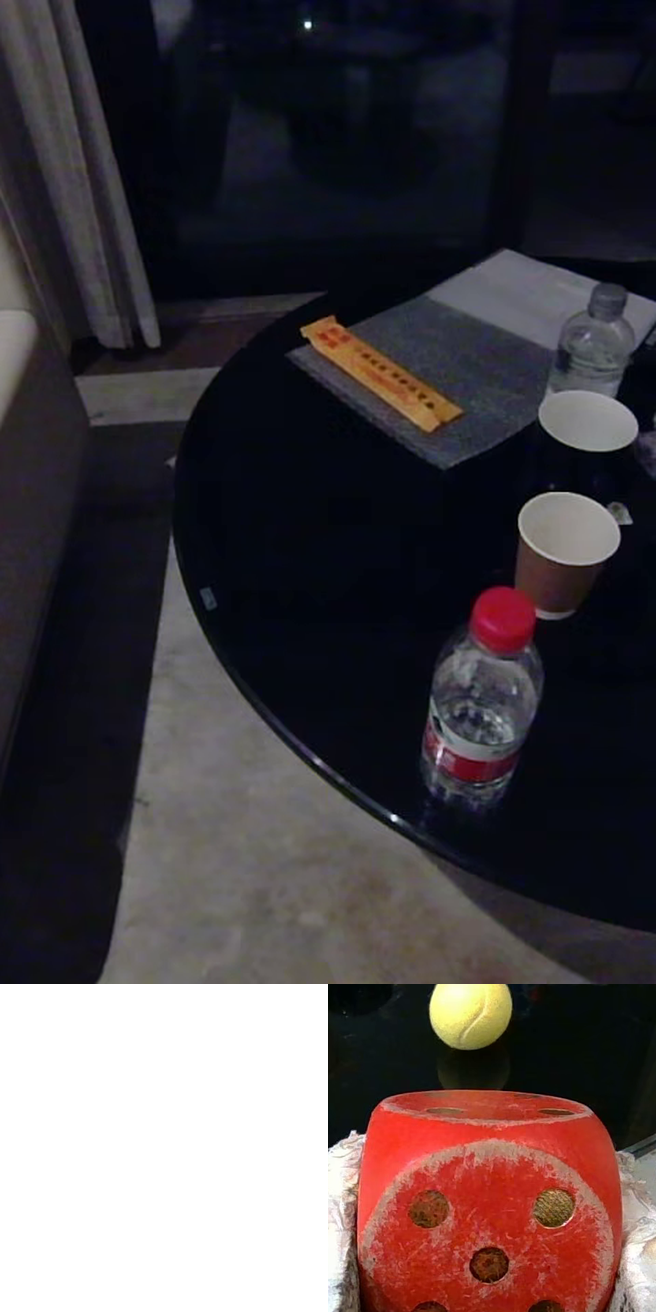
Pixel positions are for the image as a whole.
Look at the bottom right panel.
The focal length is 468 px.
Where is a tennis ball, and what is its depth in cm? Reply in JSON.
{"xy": [469, 1007], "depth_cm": 34.6}
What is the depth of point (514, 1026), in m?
0.410
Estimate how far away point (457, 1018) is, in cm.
35.1
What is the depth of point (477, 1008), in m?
0.346
